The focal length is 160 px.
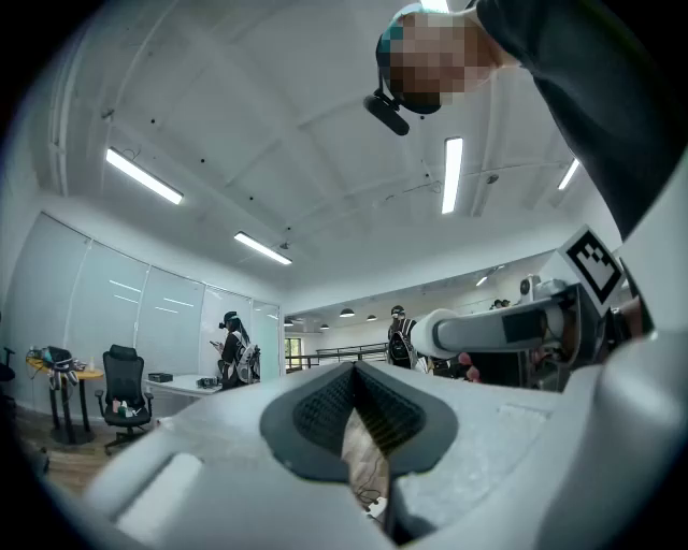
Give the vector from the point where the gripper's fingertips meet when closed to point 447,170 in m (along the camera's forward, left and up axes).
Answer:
(1.342, -1.127, 1.267)

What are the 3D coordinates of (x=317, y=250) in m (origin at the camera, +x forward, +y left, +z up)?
(4.084, 0.743, 0.695)

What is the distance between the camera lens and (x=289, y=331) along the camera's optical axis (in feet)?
16.69

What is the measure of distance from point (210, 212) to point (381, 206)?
321.2 centimetres

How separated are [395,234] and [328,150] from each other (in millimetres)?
2236

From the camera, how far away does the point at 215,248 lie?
2.67 m

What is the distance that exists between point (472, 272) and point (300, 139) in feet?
11.98

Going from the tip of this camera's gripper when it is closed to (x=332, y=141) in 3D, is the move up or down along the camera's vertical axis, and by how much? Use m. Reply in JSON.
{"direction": "up", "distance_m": 1.931}

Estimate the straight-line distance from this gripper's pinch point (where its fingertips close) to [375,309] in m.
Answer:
5.36

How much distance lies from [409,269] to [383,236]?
3.210 ft

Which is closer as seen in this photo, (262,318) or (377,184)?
(377,184)

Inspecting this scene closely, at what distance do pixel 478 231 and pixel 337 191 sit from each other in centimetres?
305.7

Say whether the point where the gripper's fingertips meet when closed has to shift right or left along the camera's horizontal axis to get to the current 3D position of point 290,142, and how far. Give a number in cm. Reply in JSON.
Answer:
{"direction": "left", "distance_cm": 76.0}

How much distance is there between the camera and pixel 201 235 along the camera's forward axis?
2421 millimetres

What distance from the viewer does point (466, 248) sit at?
113.39 inches

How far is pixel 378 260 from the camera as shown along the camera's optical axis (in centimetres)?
348.6

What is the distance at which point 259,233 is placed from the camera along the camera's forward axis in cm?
309.5

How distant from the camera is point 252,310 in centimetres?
318.3

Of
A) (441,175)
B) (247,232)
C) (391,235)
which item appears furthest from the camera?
(391,235)

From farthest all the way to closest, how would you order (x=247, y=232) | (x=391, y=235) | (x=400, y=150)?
1. (x=391, y=235)
2. (x=247, y=232)
3. (x=400, y=150)

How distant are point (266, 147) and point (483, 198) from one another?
12.969ft

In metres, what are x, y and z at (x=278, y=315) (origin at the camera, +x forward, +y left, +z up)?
(3.830, 1.693, -0.940)

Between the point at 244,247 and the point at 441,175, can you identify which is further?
the point at 244,247

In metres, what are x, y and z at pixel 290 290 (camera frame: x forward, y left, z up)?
(4.145, 1.475, -0.338)

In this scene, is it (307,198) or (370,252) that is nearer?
(307,198)

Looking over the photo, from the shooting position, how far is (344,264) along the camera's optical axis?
3.78m

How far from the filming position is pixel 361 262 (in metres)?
3.62
